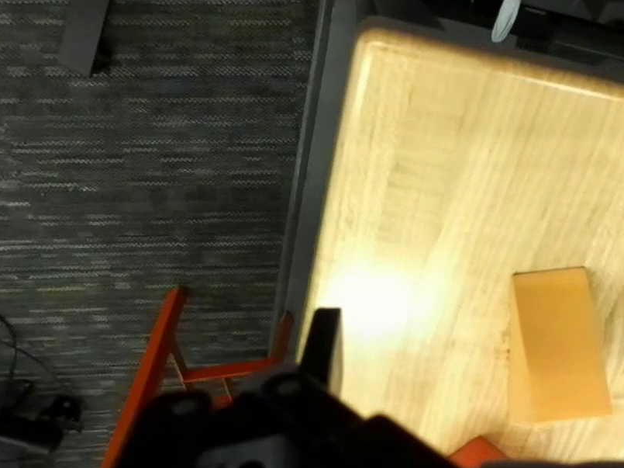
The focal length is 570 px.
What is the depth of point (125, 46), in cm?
111.1
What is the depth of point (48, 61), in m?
1.065
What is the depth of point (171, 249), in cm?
133.3
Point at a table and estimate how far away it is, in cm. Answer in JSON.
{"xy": [488, 180], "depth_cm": 26.4}
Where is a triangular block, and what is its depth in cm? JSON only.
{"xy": [561, 344], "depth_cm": 27.8}
